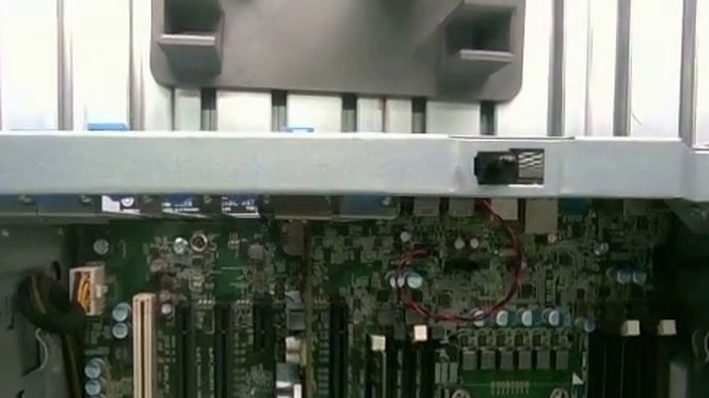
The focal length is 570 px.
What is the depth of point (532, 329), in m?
0.311
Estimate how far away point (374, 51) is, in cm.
31.8
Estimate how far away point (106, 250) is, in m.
0.301
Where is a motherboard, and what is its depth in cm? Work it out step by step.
Pixel: (433, 326)
Endpoints: (85, 347), (587, 360)
Span in the image = sqrt((587 - 85)^2 + (360 - 347)^2) = 502 px
Real span ≈ 27.3 cm
Distance = focal length * real span / span in the image = 570 * 27.3 / 502 = 31.0 cm
